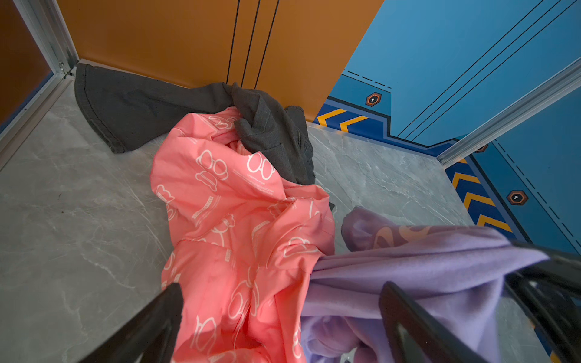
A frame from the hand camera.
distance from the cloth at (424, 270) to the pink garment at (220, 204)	20.3 centimeters
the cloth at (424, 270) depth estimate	11.9 centimeters
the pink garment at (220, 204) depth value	24.4 centimeters
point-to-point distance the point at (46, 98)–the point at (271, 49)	44.9 centimeters
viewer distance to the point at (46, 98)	38.1 centimeters
